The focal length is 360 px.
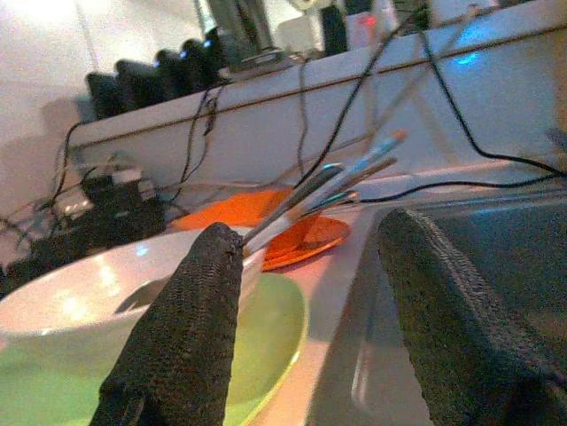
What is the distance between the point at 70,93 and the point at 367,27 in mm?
635

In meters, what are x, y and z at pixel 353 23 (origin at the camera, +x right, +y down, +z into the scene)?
(0.111, -0.307, 0.566)

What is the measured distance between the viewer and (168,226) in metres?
0.688

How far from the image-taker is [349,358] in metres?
0.214

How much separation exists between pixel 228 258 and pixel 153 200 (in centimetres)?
62.4

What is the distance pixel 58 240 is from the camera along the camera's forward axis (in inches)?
17.49

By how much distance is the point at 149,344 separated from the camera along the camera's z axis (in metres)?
0.061

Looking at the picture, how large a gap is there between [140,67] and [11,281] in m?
0.481

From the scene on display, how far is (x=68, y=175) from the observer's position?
0.705 m

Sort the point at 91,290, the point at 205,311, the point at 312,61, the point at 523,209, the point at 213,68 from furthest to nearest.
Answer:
the point at 213,68
the point at 312,61
the point at 523,209
the point at 91,290
the point at 205,311

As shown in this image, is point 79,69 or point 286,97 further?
point 79,69

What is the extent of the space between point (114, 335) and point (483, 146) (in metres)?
0.538

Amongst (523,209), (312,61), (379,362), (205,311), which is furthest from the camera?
(312,61)

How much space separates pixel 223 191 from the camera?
25.88 inches

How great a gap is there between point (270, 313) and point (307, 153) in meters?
0.378

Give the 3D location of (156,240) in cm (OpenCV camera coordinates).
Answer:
(-10.5, 2.2, 29.1)

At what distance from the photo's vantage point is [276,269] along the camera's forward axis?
0.380 m

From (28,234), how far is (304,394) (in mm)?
682

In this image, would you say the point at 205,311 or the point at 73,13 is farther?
the point at 73,13

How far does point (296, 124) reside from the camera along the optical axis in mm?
590

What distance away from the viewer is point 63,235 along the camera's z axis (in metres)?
0.449

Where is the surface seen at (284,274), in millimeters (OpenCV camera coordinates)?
(0, 62, 366)

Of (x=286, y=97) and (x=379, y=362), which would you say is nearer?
(x=379, y=362)
